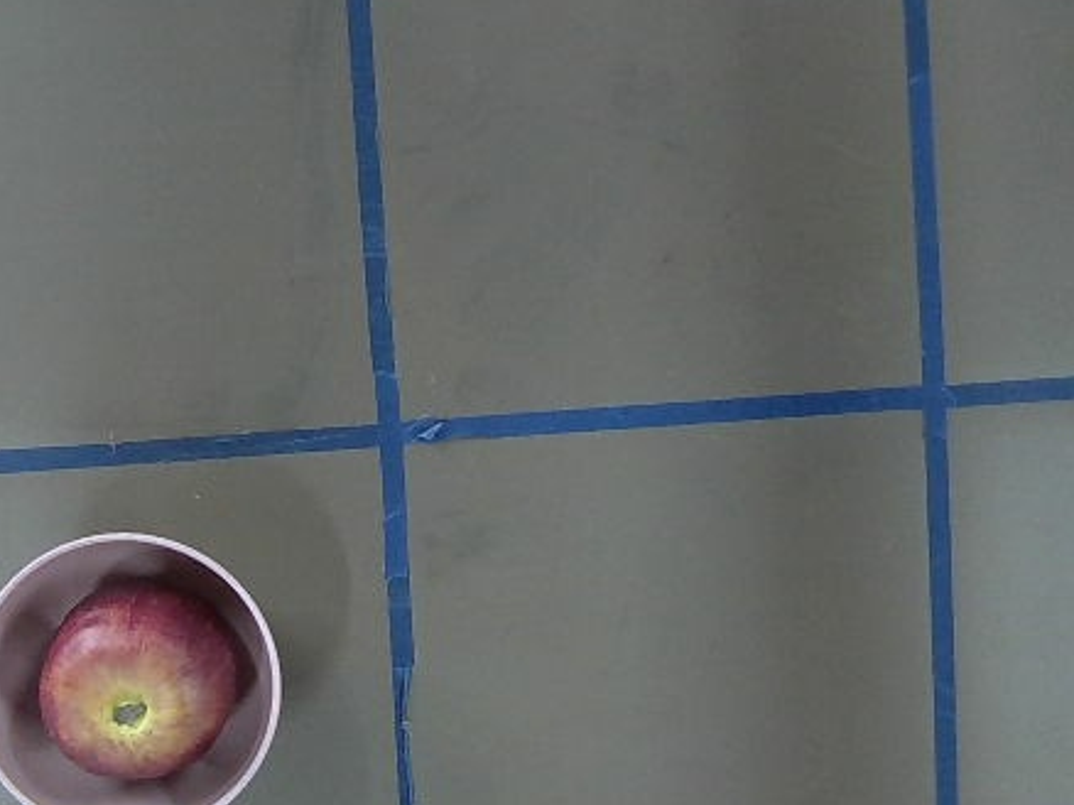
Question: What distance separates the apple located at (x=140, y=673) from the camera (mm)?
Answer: About 423 millimetres.

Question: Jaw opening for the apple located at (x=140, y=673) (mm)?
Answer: Best guess: 72 millimetres.

